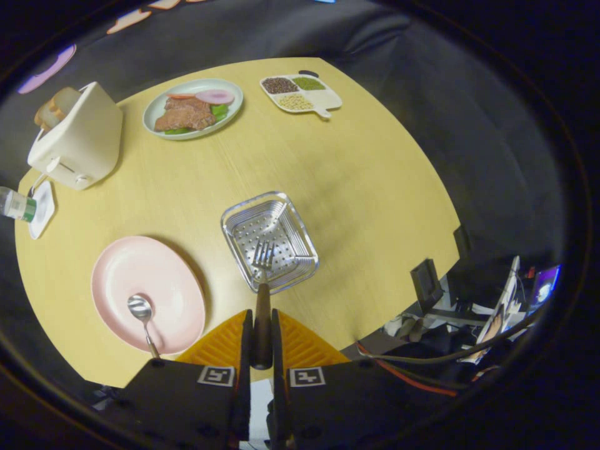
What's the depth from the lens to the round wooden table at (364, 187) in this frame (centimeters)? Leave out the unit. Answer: 35.8
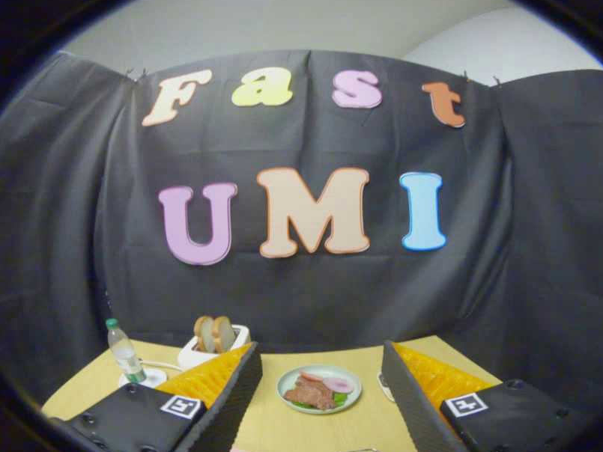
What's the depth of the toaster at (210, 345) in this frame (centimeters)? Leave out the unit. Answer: 44.2
